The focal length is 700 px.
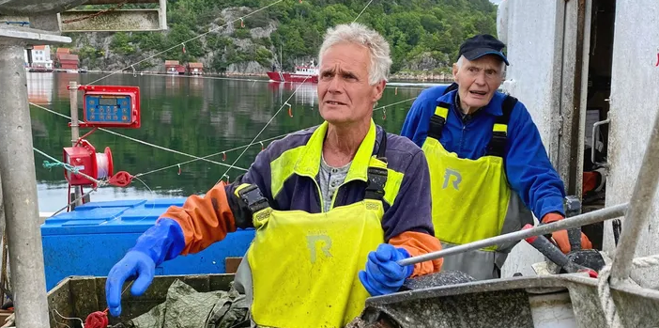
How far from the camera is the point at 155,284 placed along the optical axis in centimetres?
564

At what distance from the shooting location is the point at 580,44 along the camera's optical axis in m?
5.06

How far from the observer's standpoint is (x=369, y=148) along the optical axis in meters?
2.77

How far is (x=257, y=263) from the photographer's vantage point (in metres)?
2.79

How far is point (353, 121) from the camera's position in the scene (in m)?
2.78

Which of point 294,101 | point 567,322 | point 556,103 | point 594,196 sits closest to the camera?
point 567,322

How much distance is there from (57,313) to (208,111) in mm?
44293

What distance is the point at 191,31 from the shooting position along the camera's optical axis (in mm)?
39754

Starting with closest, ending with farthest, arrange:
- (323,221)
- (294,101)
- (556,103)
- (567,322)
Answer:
(567,322) < (323,221) < (556,103) < (294,101)

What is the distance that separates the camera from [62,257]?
6461 mm

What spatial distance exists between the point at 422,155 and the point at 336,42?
57cm

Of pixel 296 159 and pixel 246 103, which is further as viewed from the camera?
pixel 246 103

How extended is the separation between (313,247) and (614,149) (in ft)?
7.77

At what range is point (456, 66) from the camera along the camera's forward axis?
420 centimetres

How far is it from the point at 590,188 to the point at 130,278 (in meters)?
5.13

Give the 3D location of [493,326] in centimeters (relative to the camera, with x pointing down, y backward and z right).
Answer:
(52, -223, 52)

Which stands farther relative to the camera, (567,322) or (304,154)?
(304,154)

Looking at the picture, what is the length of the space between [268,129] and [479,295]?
34620 mm

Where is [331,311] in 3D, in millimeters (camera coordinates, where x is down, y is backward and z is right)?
(568, -2714, 10)

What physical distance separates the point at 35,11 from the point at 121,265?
0.90m

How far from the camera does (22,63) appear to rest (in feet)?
6.12

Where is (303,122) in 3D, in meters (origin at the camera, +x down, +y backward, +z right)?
(-2.27, -38.79, -1.40)

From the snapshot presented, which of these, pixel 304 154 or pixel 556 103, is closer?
pixel 304 154
